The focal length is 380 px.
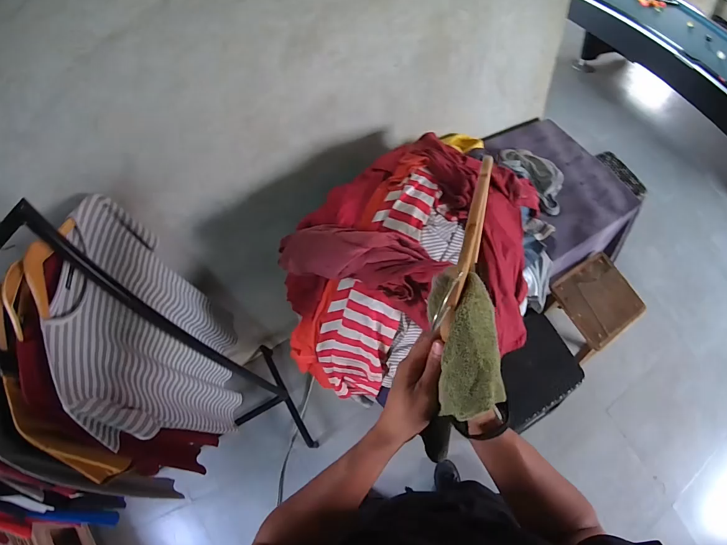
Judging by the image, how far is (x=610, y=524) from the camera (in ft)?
3.596

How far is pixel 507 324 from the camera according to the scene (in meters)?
0.847

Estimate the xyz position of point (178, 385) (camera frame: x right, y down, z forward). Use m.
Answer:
(-0.447, 0.257, 0.802)

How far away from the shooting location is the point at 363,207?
0.819 meters

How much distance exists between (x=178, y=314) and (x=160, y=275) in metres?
0.115

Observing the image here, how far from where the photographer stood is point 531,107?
1210mm

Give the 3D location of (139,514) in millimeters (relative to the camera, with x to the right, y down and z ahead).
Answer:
(-1049, 1032, 1221)

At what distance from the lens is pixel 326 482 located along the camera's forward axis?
390 mm

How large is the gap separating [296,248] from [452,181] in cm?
35.3

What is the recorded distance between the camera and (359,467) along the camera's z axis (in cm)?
39.0

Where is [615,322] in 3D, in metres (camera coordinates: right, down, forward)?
(0.769, 0.151, 0.987)

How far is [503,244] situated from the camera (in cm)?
82.6

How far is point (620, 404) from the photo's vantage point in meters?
1.281

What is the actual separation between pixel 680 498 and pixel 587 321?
104.3 centimetres

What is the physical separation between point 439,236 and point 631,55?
246.6 centimetres

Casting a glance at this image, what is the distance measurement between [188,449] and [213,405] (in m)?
0.159

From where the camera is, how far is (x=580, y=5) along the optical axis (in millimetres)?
1804

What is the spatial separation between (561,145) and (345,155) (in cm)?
76.3
